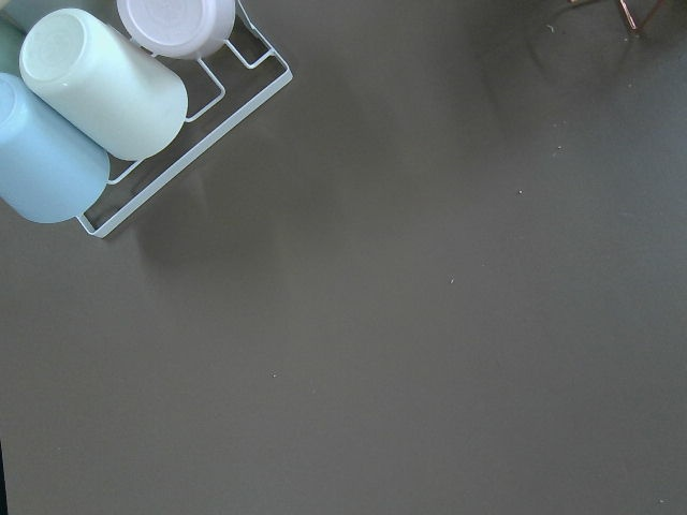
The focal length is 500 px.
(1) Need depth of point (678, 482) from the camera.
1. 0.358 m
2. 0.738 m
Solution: 1. 0.358 m
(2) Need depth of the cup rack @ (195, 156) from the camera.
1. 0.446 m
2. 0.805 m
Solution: 1. 0.446 m
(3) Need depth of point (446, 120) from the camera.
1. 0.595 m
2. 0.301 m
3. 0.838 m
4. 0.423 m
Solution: 4. 0.423 m
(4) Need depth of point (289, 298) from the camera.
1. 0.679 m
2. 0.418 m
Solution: 2. 0.418 m
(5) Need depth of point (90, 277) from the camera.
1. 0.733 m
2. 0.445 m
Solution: 2. 0.445 m
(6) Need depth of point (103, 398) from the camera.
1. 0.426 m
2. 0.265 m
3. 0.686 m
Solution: 1. 0.426 m
